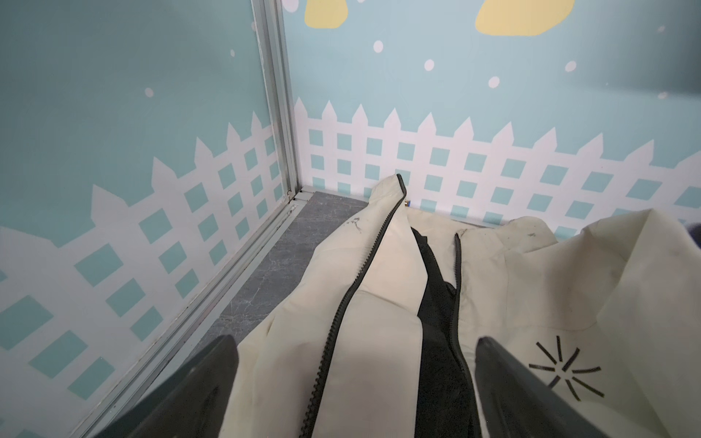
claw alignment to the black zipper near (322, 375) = Left 2.0 cm, then down 6.9 cm
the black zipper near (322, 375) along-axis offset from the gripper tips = 3.3 cm
